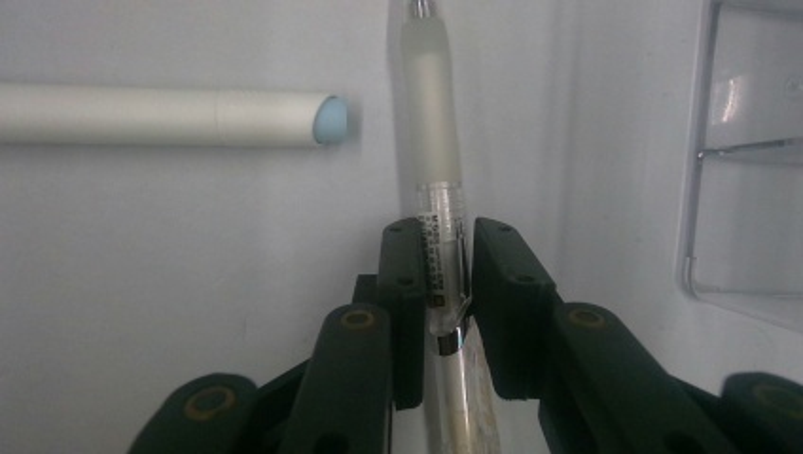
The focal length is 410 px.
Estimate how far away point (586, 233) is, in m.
0.116
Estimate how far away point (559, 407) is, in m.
0.065
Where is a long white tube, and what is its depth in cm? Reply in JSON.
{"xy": [52, 114], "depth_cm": 8.6}
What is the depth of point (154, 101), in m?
0.088
